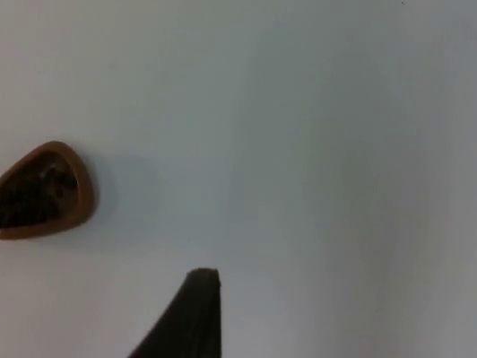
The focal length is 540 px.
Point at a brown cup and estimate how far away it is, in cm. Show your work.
Position in the image: (43, 196)
Edges: (22, 159), (43, 234)
Span in the image = √((43 - 22)² + (234 - 159)²) = 78 px
True span ≈ 6.6 cm
Distance = focal length · true span / span in the image = 540 · 6.6 / 78 = 45.7 cm
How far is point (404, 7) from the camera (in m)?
0.503
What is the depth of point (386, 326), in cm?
41.3
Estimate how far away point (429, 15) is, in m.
0.498
